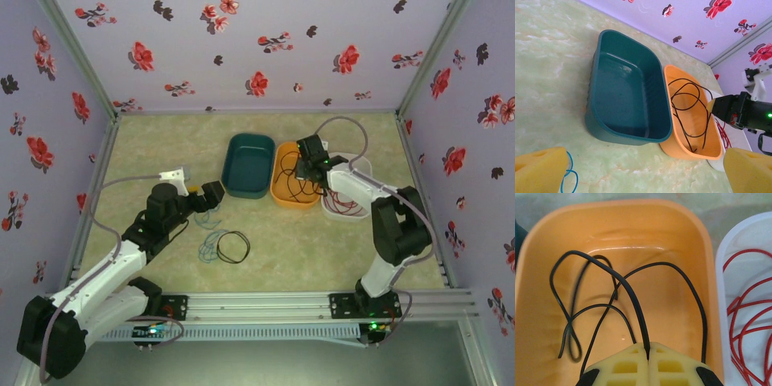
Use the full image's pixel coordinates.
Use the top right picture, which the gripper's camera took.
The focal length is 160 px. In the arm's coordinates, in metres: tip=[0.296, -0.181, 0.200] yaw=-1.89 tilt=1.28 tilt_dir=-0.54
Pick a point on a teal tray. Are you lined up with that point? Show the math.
Teal tray: at (623, 134)
Going straight down, the gripper lands at: (564, 188)
Error right in the picture ≈ 0.044 m
Error up in the picture ≈ 0.066 m
Picture right, in the arm's axes = (cos(yaw), sin(yaw)) = (cos(-1.89), sin(-1.89)) = (-0.314, -0.949)
Picture up, in the arm's axes = (-sin(yaw), cos(yaw)) = (0.949, -0.314)
Move = error right * picture right + error up * picture up = 0.044 * (-0.314, -0.949) + 0.066 * (0.949, -0.314) = (0.049, -0.062) m
Goal = tip + move = (0.296, -0.181) + (0.049, -0.062) = (0.345, -0.243) m
Length of the move = sqrt(0.049^2 + (-0.062)^2) = 0.079 m
Lined up (within 0.02 m)? 0.079 >= 0.02, so no
